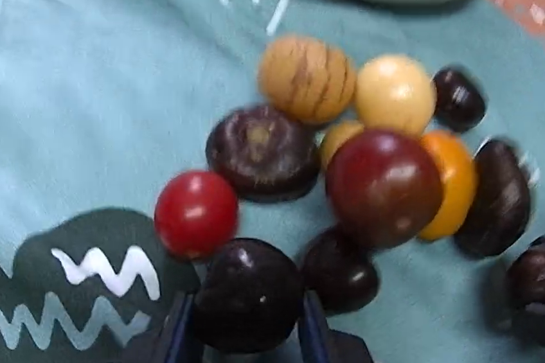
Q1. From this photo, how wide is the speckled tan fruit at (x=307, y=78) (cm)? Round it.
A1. 4 cm.

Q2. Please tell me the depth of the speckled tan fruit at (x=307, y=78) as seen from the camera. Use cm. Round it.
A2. 15 cm.

